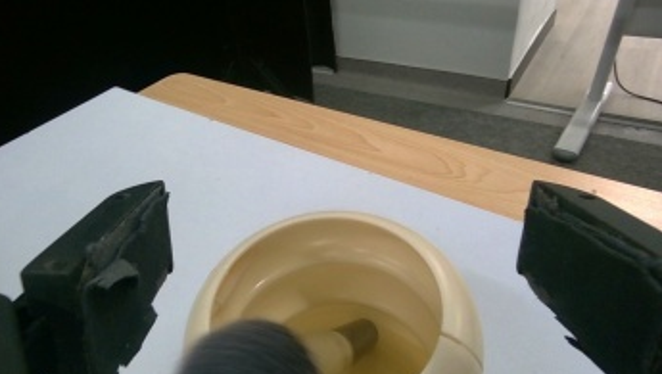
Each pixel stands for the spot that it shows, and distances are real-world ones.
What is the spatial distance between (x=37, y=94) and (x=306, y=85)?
0.927 meters

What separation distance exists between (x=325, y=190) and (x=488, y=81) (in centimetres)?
147.2

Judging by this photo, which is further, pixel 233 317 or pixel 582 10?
pixel 582 10

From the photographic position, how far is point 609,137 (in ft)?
4.653

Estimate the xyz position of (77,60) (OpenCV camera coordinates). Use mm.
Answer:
(-579, -290, 910)

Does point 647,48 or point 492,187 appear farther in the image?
point 647,48

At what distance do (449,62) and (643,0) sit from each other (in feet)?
1.958

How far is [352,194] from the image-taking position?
333 millimetres

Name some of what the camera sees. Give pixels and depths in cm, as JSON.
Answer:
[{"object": "pot", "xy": [350, 290], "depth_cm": 19.5}]

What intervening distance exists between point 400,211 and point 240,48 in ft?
4.417

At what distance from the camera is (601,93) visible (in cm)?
144.9

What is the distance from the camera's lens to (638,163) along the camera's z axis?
131.0 centimetres

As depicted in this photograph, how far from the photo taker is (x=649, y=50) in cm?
178.2

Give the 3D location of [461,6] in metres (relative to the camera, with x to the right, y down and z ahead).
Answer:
(0.462, -0.643, 1.506)

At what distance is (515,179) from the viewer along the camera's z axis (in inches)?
14.09

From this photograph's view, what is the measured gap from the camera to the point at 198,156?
1.296 feet

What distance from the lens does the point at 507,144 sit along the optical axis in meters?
1.447

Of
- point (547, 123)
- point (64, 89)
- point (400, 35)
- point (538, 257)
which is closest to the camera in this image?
point (538, 257)
